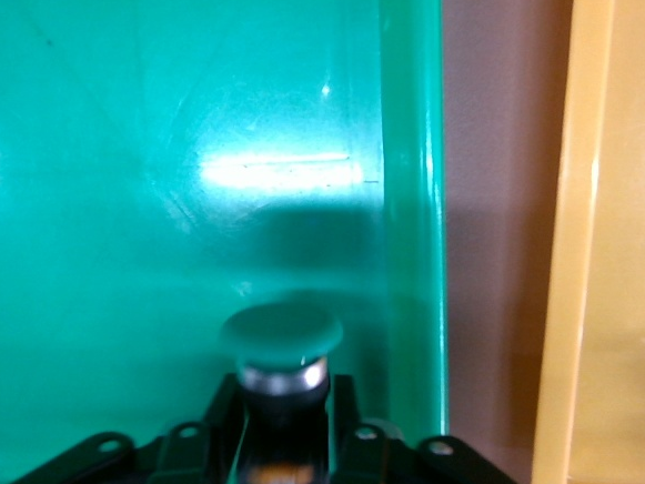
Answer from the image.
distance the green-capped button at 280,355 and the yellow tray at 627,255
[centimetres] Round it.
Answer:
17 cm
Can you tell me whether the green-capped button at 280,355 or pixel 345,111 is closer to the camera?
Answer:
the green-capped button at 280,355
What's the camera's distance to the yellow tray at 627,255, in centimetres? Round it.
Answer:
19 cm
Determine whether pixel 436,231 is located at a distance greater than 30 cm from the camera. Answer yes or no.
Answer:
no
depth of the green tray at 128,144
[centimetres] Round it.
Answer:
19 cm
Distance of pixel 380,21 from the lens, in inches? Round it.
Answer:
7 in
